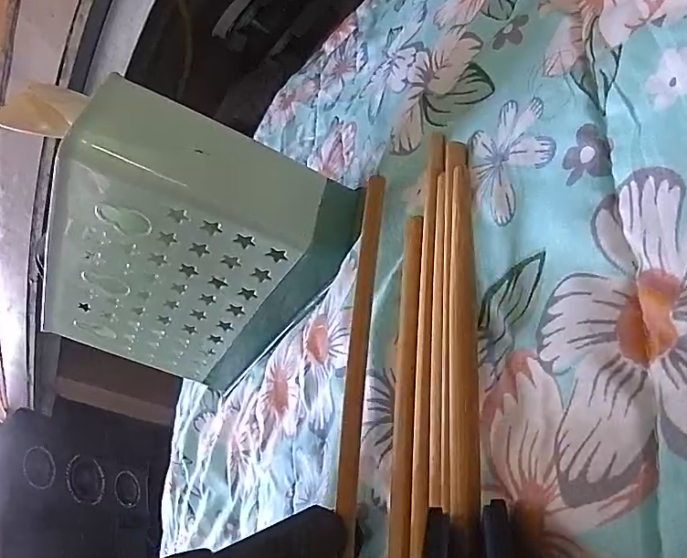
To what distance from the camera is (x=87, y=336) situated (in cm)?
34.2

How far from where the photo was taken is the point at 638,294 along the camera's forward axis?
3.91 inches

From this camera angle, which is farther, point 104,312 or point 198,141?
point 104,312

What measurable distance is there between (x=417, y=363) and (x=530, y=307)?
0.146ft

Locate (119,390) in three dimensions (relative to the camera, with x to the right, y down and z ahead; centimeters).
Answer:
(-50.1, 22.0, 115.4)

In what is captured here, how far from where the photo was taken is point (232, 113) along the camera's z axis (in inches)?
37.38

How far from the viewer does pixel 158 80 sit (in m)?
0.932

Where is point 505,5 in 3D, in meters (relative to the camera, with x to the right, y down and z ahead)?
(0.059, -0.114, 0.203)

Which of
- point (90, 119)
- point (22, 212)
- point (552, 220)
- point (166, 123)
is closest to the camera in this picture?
point (552, 220)

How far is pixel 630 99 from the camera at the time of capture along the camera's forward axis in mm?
116

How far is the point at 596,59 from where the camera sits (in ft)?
0.441

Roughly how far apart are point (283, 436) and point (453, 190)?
0.463 feet

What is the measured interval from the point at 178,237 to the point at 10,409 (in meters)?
1.184

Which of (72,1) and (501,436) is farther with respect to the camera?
(72,1)

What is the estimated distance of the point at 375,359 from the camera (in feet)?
0.631

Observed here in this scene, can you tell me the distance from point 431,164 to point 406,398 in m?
0.087

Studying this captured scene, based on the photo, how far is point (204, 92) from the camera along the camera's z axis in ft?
3.254

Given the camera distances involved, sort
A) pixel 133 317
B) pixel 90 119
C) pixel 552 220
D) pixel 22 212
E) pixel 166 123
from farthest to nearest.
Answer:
pixel 22 212 → pixel 133 317 → pixel 166 123 → pixel 90 119 → pixel 552 220

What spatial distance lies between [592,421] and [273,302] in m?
0.206

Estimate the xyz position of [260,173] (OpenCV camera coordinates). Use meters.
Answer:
(-0.039, -0.049, 0.256)

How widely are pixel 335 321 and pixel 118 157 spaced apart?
11.6 centimetres

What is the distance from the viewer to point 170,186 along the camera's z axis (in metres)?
0.230

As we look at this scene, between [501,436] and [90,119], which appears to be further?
[90,119]
